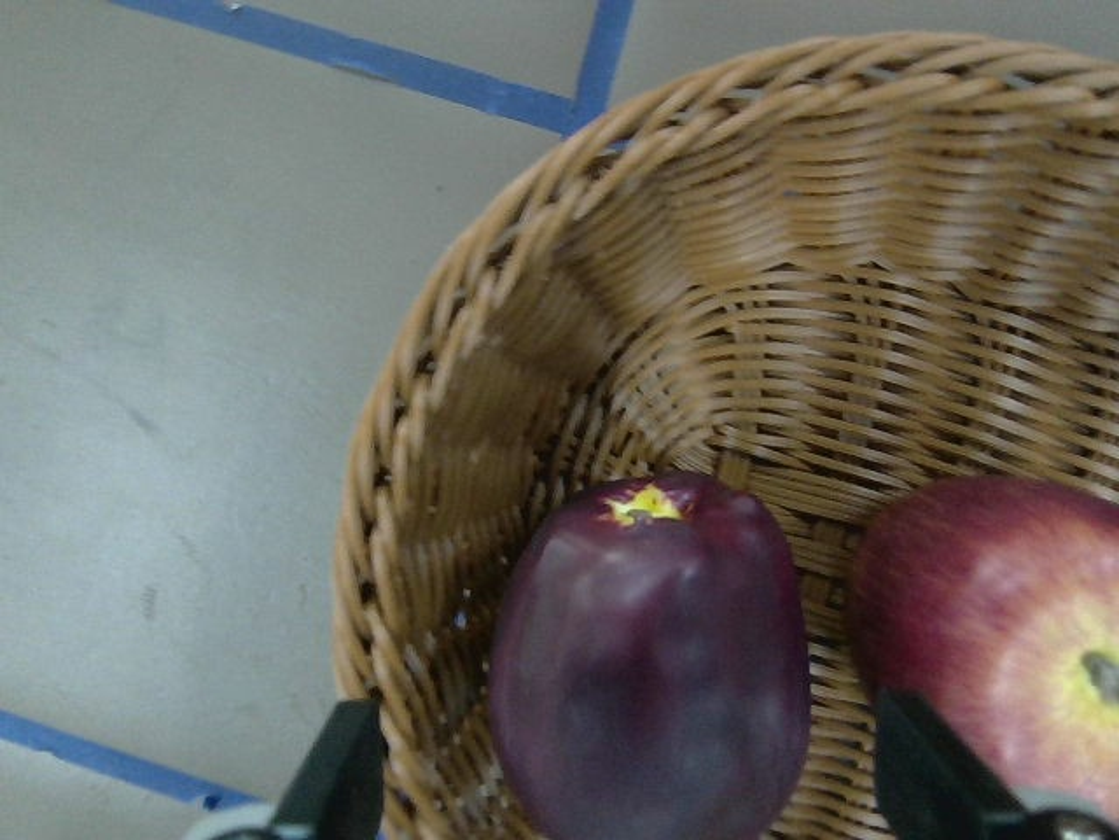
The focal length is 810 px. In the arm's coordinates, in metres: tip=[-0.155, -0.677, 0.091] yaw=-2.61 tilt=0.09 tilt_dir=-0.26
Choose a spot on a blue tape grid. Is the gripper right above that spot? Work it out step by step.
Blue tape grid: at (499, 97)
Going straight down, the gripper lands at: (622, 693)
Gap right in the image ~ -0.032 m
Gap up in the image ~ 0.147 m
Image right, in the arm's axes = (cos(yaw), sin(yaw)) = (cos(-2.61), sin(-2.61)) = (-0.862, -0.507)
Image up, in the arm's axes = (-sin(yaw), cos(yaw)) = (0.507, -0.862)
Move = gap right * image right + gap up * image up = -0.032 * (-0.862, -0.507) + 0.147 * (0.507, -0.862) = (0.102, -0.110) m
New position = tip + move = (-0.155, -0.677) + (0.102, -0.110) = (-0.053, -0.787) m
Distance to move = sqrt(0.102**2 + (-0.110)**2) = 0.150 m
Lined up (within 0.02 m)? 0.150 >= 0.02, so no
